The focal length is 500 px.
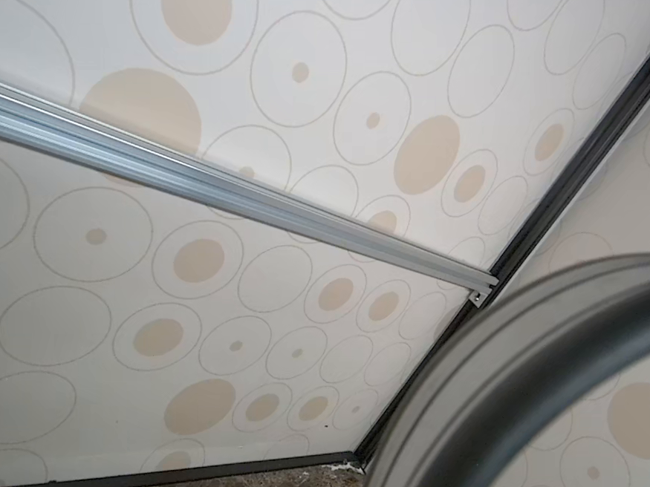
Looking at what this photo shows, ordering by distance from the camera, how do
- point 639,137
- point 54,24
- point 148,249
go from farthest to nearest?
point 639,137, point 148,249, point 54,24

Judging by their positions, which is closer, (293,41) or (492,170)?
(293,41)

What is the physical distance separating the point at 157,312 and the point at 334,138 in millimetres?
279

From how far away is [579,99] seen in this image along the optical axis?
2.495 feet

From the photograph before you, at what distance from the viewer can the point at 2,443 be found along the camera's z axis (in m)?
0.581

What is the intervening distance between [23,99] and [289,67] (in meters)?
0.226

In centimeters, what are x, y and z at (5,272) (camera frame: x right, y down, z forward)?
(-29.4, 2.8, 48.4)

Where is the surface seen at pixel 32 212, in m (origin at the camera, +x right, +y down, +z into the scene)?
(-0.258, -0.022, 0.469)

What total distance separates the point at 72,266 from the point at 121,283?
53mm

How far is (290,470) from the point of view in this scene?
0.844 m

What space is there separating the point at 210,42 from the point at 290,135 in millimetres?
120

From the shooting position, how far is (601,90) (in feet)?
2.542

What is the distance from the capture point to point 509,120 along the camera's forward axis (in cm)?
70.9

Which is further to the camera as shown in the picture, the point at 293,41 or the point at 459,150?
the point at 459,150

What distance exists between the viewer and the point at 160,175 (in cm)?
46.9

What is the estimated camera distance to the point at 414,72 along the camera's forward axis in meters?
0.583

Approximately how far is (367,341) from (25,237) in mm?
523

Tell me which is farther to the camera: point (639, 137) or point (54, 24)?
point (639, 137)

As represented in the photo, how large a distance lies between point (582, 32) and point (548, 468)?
0.620 meters

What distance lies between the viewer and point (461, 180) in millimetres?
725

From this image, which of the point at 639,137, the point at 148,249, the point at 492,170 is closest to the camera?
the point at 148,249

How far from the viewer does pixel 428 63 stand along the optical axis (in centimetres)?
58.5

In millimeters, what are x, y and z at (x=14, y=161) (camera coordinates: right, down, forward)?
(-254, -60, 441)
